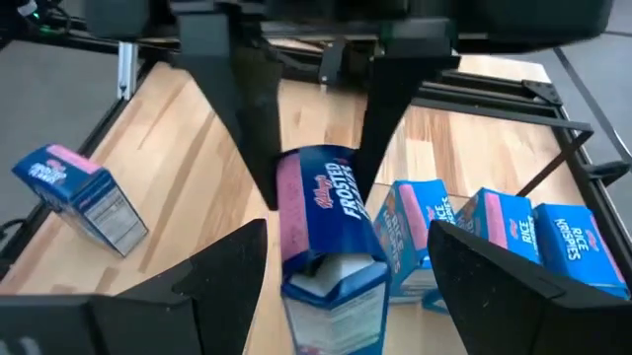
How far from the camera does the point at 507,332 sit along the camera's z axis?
68 millimetres

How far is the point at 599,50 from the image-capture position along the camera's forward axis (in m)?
2.538

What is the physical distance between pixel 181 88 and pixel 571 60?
9.706ft

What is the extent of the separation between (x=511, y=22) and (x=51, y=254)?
0.465 m

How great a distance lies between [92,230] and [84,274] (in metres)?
0.077

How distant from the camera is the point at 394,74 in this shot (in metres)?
0.116

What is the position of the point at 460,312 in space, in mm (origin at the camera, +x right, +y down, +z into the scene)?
(39, 36, 86)

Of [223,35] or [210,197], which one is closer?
[223,35]

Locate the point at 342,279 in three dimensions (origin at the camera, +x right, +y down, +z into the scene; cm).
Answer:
(0.8, 3.2, 10.3)

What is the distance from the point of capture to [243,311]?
8.1 centimetres

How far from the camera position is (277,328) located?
0.335 metres

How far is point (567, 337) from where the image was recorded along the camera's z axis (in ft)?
0.178

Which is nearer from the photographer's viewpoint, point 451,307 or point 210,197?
point 451,307

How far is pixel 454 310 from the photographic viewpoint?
3.51 inches

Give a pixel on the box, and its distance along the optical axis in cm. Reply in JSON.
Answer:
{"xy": [326, 222], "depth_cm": 11.1}

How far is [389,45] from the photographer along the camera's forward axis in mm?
114

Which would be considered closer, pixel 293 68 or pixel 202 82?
pixel 202 82

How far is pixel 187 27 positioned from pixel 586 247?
11.46 inches
